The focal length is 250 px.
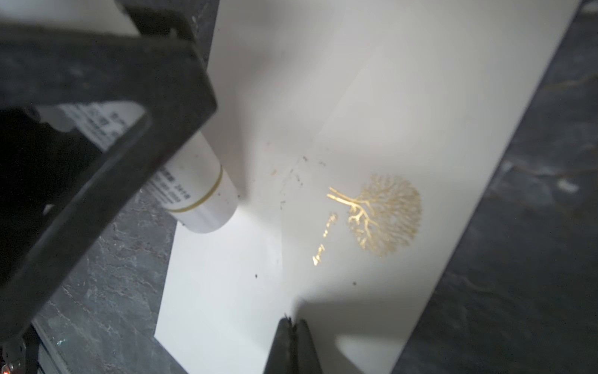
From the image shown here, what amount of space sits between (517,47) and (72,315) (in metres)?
0.304

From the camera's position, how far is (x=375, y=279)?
0.082 metres

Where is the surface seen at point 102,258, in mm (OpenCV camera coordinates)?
(-135, 46, 170)

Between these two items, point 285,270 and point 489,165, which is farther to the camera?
point 285,270

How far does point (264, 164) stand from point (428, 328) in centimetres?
7.4

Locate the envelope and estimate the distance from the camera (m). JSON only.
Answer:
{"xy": [398, 78], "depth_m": 0.073}

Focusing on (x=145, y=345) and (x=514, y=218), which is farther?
(x=145, y=345)

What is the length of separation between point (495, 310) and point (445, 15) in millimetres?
75

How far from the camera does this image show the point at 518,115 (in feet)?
0.204

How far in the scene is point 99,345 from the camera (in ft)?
0.596

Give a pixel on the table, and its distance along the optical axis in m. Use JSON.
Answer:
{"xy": [573, 234], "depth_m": 0.061}

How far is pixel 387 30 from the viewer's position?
7.3cm

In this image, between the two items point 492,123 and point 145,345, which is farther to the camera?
point 145,345

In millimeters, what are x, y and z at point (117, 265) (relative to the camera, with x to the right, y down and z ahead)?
(-118, 48, 161)

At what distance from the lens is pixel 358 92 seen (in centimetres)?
7.8

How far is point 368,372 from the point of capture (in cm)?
8.6

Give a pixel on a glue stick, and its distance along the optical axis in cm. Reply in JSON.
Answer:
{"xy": [204, 202], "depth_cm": 8.5}

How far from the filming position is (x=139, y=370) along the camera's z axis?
0.518 ft

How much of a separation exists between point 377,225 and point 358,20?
5.9 centimetres

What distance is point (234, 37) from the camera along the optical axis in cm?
9.9
